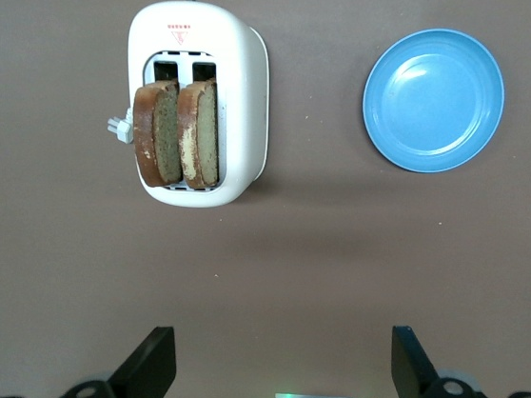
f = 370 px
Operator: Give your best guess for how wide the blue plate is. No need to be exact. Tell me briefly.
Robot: That'd be about 196 millimetres.
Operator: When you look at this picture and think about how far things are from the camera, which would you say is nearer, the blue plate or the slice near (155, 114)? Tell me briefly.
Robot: That would be the slice.
